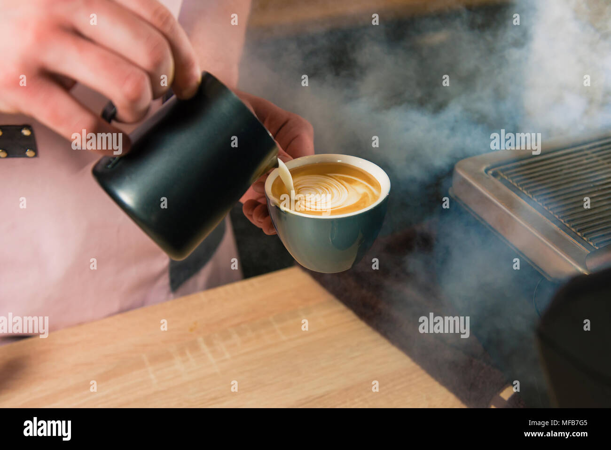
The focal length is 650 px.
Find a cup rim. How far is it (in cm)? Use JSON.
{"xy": [333, 158], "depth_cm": 53.4}
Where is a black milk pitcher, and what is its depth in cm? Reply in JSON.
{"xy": [188, 166], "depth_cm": 40.5}
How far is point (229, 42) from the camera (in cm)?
70.0
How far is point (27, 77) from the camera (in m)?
0.38
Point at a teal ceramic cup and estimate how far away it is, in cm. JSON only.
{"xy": [329, 230], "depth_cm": 44.9}
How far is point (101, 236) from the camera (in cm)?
67.2
